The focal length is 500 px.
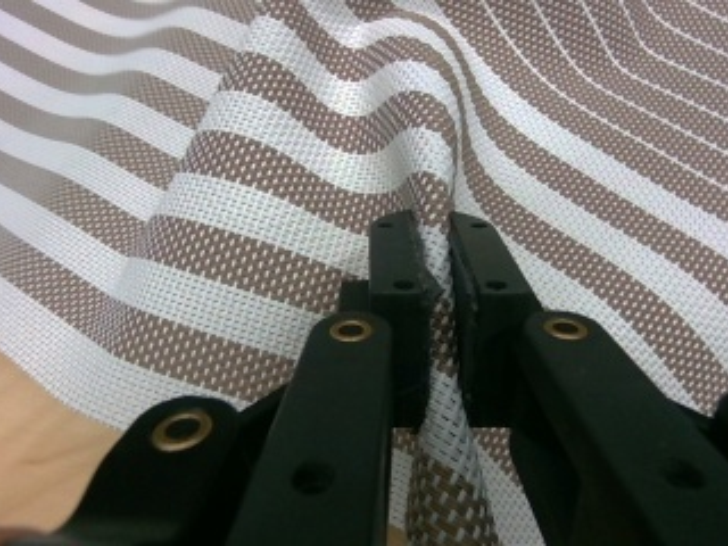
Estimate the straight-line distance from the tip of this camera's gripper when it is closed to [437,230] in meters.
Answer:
0.006

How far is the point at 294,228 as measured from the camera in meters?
0.13

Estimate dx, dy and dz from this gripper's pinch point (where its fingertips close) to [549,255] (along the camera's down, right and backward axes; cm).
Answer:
(0.0, 4.1, -3.0)

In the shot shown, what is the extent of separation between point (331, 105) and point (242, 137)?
2.9 centimetres

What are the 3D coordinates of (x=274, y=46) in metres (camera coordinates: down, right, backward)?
(-0.065, -0.025, -0.142)

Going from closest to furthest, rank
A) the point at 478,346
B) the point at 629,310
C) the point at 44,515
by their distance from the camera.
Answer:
the point at 478,346
the point at 629,310
the point at 44,515

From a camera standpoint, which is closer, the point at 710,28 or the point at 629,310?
the point at 629,310

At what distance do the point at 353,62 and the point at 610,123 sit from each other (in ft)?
0.30

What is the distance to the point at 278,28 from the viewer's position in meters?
0.14

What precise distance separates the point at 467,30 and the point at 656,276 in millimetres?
104

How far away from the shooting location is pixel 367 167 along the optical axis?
0.14 m

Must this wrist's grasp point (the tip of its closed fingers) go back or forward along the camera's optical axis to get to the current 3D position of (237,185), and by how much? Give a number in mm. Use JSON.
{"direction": "forward", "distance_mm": 24}

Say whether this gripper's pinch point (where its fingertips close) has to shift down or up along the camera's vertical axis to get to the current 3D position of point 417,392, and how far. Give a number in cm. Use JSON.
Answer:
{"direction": "down", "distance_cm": 2.6}

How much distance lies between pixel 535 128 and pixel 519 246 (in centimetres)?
5.0

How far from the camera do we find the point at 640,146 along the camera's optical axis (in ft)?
0.52

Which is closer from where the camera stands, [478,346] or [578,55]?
[478,346]

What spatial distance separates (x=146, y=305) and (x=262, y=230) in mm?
35

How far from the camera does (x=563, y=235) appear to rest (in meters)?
0.14

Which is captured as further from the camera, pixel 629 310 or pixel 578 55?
pixel 578 55

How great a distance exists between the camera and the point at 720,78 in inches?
6.65

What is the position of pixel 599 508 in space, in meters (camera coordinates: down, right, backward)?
(0.026, 0.026, -0.052)

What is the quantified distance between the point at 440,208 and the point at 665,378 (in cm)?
7.1

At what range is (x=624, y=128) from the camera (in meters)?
0.16

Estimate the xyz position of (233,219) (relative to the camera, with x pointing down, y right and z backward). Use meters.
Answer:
(-0.014, -0.033, -0.129)

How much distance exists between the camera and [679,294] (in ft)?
0.41

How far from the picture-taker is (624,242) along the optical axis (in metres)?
0.14

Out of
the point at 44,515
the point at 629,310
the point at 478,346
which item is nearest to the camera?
the point at 478,346
